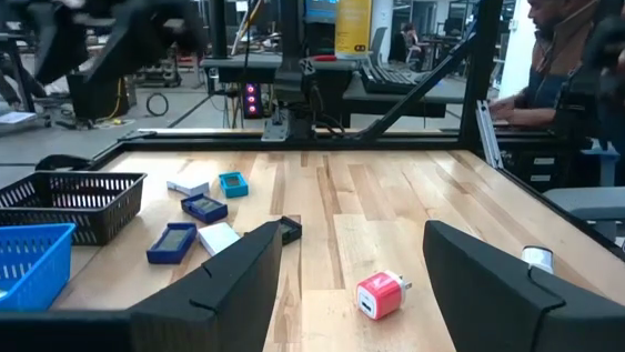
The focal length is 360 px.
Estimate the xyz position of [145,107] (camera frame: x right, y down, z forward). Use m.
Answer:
(-1.747, -0.723, 3.796)

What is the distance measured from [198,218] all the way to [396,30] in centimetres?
379.8

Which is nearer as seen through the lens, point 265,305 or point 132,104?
point 265,305

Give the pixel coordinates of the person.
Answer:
(558, 61)

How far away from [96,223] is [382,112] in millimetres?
793

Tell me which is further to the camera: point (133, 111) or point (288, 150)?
point (133, 111)

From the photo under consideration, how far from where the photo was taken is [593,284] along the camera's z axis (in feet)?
1.179

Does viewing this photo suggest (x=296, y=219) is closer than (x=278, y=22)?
Yes

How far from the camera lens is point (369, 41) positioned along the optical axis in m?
1.145

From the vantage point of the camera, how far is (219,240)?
0.411m

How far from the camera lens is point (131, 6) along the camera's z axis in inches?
12.59

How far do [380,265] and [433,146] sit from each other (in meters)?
0.457

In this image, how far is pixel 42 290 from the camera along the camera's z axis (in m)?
0.312

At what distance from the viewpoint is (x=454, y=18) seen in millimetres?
3363

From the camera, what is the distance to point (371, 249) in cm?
42.3

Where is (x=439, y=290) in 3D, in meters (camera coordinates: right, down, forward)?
(0.033, 0.030, 0.094)

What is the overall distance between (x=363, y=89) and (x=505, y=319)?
1.107m

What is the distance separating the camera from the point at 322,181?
0.613 metres
